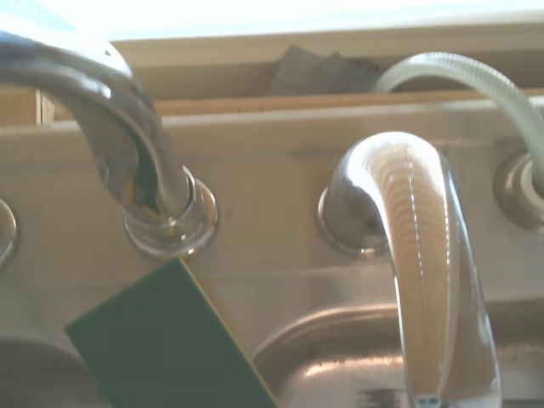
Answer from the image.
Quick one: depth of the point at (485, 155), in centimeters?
Estimated at 28.9 cm.

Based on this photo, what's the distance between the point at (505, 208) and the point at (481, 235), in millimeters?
It comes to 20 mm.

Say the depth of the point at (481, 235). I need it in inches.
11.0 in.

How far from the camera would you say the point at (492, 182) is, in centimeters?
It's 28.5 cm away.

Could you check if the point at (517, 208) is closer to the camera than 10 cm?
no

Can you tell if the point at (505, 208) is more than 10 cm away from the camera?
yes

